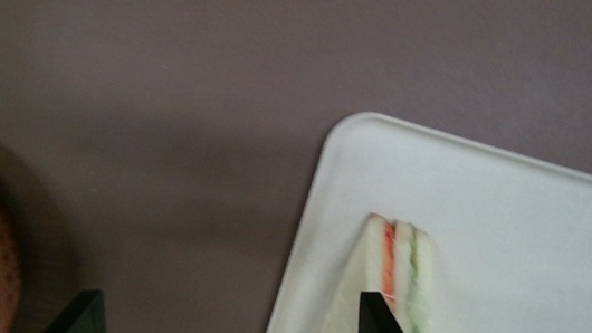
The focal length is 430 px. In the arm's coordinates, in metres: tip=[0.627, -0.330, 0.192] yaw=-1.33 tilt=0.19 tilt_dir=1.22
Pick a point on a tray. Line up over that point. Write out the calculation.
Tray: pixel (534, 219)
Where the gripper would land: (287, 209)
Error right in the image ≈ 0.183 m
Error up in the image ≈ -0.004 m
Image right, in the arm's axes = (cos(yaw), sin(yaw)) = (cos(-1.33), sin(-1.33)) = (0.238, -0.971)
Image up, in the arm's axes = (-sin(yaw), cos(yaw)) = (0.971, 0.238)
Move = error right × image right + error up × image up = 0.183 × (0.238, -0.971) + (-0.004) × (0.971, 0.238) = (0.040, -0.179) m
Goal = tip + move = (0.627, -0.330) + (0.040, -0.179) = (0.667, -0.509) m
Length of the move = √(0.040² + (-0.179)²) = 0.183 m
Already lined up (within 0.02 m)? 0.183 ≥ 0.02, so no
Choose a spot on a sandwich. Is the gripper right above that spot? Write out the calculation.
Sandwich: pixel (389, 266)
Where the gripper would land: (287, 209)
Error right in the image ≈ 0.077 m
Error up in the image ≈ -0.035 m
Image right, in the arm's axes = (cos(yaw), sin(yaw)) = (cos(-1.33), sin(-1.33)) = (0.238, -0.971)
Image up, in the arm's axes = (-sin(yaw), cos(yaw)) = (0.971, 0.238)
Move = error right × image right + error up × image up = 0.077 × (0.238, -0.971) + (-0.035) × (0.971, 0.238) = (-0.016, -0.083) m
Goal = tip + move = (0.627, -0.330) + (-0.016, -0.083) = (0.611, -0.413) m
Length of the move = √((-0.016)² + (-0.083)²) = 0.085 m
Lined up (within 0.02 m)? 0.085 ≥ 0.02, so no
